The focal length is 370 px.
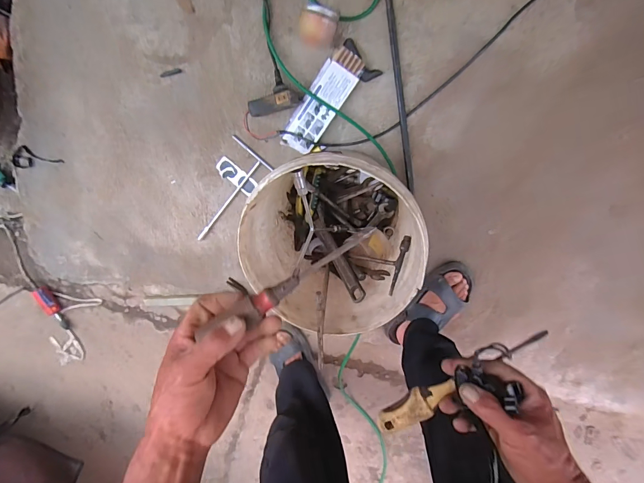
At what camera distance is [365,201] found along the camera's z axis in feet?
3.060

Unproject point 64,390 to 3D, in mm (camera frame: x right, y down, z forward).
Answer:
(-845, 486, 1205)

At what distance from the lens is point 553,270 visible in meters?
0.995

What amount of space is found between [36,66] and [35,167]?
0.272 meters

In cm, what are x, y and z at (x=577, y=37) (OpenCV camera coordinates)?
(54.9, -44.1, 79.5)

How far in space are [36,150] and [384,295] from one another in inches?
40.67

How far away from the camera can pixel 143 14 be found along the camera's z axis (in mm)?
869

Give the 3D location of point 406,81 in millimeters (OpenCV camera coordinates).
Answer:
(197, -374, 853)

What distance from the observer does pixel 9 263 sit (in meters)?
1.167

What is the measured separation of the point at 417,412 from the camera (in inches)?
16.91

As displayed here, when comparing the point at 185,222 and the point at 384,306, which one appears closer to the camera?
the point at 384,306

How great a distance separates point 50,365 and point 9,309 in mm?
223

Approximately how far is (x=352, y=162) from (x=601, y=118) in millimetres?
674

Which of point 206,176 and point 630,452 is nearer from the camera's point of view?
point 206,176

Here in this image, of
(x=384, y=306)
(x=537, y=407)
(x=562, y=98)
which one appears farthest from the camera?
(x=562, y=98)

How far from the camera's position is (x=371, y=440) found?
46.65 inches

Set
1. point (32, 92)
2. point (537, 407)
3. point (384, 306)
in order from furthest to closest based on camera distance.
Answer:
1. point (32, 92)
2. point (384, 306)
3. point (537, 407)

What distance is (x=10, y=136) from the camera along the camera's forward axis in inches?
43.80

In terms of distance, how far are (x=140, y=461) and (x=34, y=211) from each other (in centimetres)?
105.5

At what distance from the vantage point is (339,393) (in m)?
1.162

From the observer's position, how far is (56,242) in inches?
42.91

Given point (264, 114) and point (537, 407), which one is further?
point (264, 114)

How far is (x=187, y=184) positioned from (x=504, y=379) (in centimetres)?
85.5
